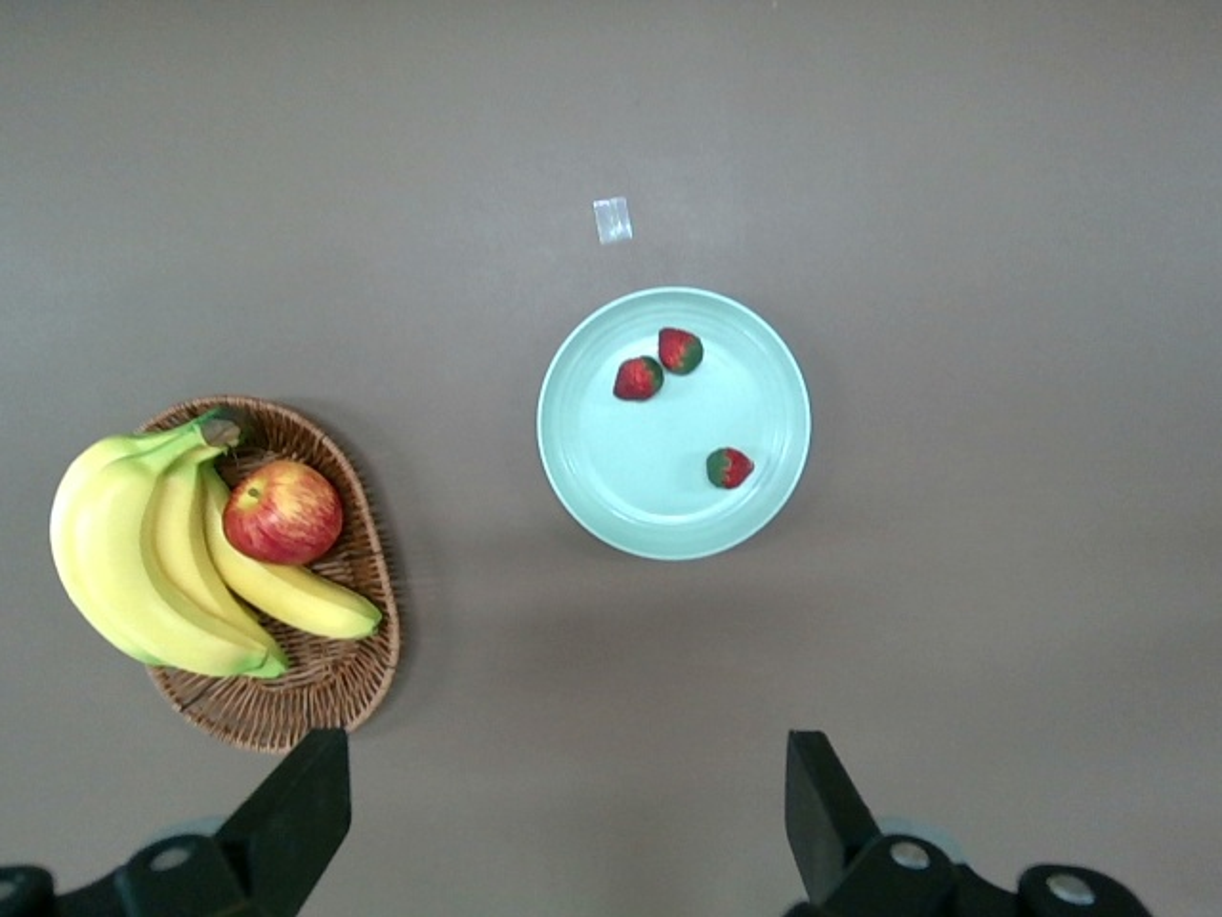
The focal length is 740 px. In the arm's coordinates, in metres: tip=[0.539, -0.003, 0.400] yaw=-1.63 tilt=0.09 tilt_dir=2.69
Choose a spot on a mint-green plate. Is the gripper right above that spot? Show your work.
Mint-green plate: at (621, 459)
Where the gripper would land: (622, 457)
Gap right in the image ≈ -0.001 m
Gap up in the image ≈ -0.001 m
Image right, in the arm's axes = (cos(yaw), sin(yaw)) = (cos(-1.63), sin(-1.63)) = (-0.059, -0.998)
Image up, in the arm's axes = (-sin(yaw), cos(yaw)) = (0.998, -0.059)
Move = gap right × image right + gap up × image up = -0.001 × (-0.059, -0.998) + (-0.001) × (0.998, -0.059) = (-0.001, 0.001) m
Goal = tip + move = (0.539, -0.003) + (-0.001, 0.001) = (0.538, -0.002) m
Distance to move = √((-0.001)² + 0.001²) = 0.001 m
Lined up (within 0.02 m)? 0.001 < 0.02, so yes
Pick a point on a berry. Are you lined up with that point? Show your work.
Berry: at (728, 467)
Where the gripper would land: (622, 457)
Gap right in the image ≈ 0.076 m
Gap up in the image ≈ -0.003 m
Image right, in the arm's axes = (cos(yaw), sin(yaw)) = (cos(-1.63), sin(-1.63)) = (-0.059, -0.998)
Image up, in the arm's axes = (-sin(yaw), cos(yaw)) = (0.998, -0.059)
Move = gap right × image right + gap up × image up = 0.076 × (-0.059, -0.998) + (-0.003) × (0.998, -0.059) = (-0.007, -0.076) m
Goal = tip + move = (0.539, -0.003) + (-0.007, -0.076) = (0.532, -0.079) m
Distance to move = √((-0.007)² + (-0.076)²) = 0.076 m
Lined up (within 0.02 m)? 0.076 ≥ 0.02, so no
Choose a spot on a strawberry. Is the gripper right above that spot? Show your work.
Strawberry: at (638, 381)
Where the gripper would land: (622, 457)
Gap right in the image ≈ 0.014 m
Gap up in the image ≈ 0.058 m
Image right, in the arm's axes = (cos(yaw), sin(yaw)) = (cos(-1.63), sin(-1.63)) = (-0.059, -0.998)
Image up, in the arm's axes = (-sin(yaw), cos(yaw)) = (0.998, -0.059)
Move = gap right × image right + gap up × image up = 0.014 × (-0.059, -0.998) + 0.058 × (0.998, -0.059) = (0.057, -0.017) m
Goal = tip + move = (0.539, -0.003) + (0.057, -0.017) = (0.596, -0.020) m
Distance to move = √(0.057² + (-0.017)²) = 0.059 m
Lined up (within 0.02 m)? 0.059 ≥ 0.02, so no
